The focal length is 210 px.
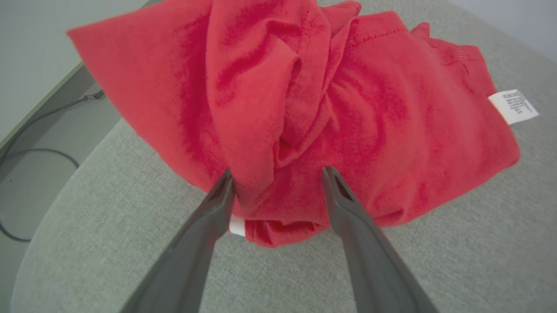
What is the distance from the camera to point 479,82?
142 millimetres

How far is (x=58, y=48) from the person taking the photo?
41.5 centimetres

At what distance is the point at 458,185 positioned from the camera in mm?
119

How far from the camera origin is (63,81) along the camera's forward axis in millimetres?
456

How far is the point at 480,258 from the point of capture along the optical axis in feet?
0.36

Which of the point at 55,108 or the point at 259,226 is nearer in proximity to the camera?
the point at 259,226

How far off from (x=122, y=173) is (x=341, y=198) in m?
0.15

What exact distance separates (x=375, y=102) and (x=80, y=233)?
206 millimetres

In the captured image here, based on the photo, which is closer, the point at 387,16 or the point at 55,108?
the point at 387,16

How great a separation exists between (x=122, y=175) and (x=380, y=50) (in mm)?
190

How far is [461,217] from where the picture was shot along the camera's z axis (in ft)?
0.40

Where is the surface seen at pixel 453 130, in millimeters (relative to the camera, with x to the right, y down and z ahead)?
(102, -12, 120)

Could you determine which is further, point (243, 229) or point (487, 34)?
point (487, 34)

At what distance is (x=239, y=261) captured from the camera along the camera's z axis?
0.12m

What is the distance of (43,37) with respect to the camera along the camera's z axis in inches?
15.10

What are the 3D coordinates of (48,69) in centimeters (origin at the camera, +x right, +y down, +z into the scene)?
(-47.6, -17.2, 42.1)

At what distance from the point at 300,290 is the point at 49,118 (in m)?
0.81
